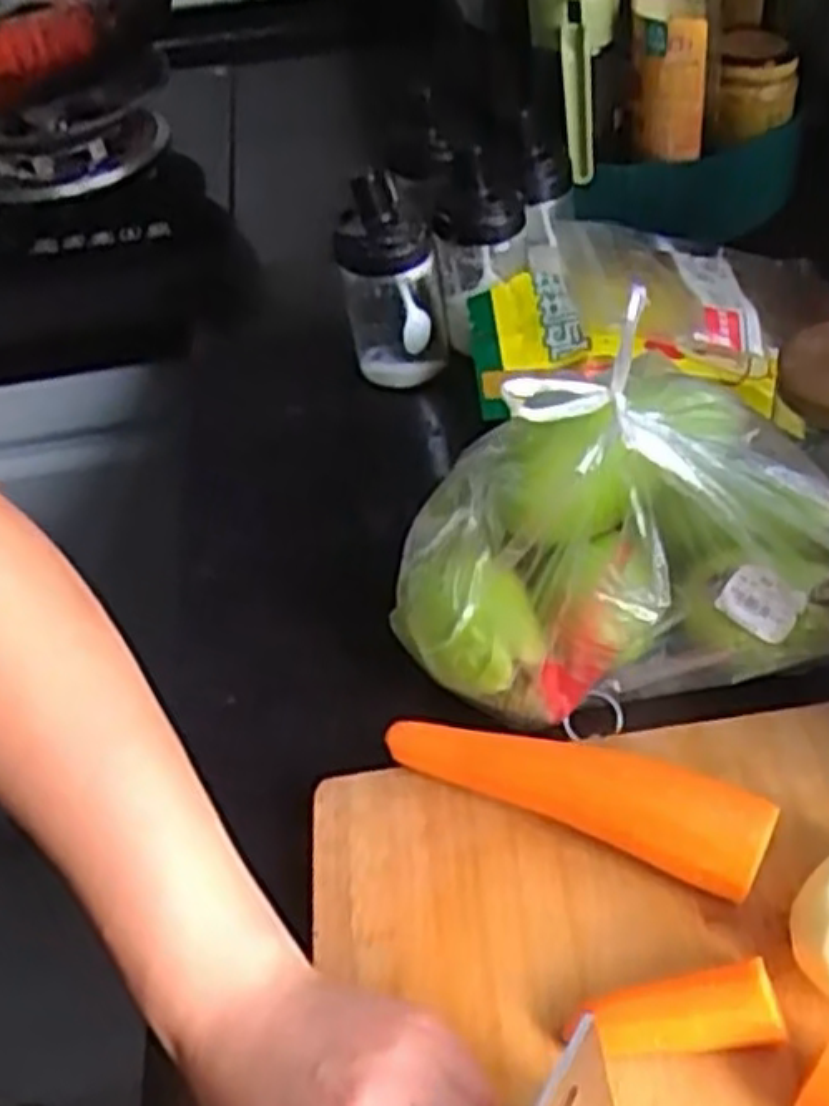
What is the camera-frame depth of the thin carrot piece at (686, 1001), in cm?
40.6
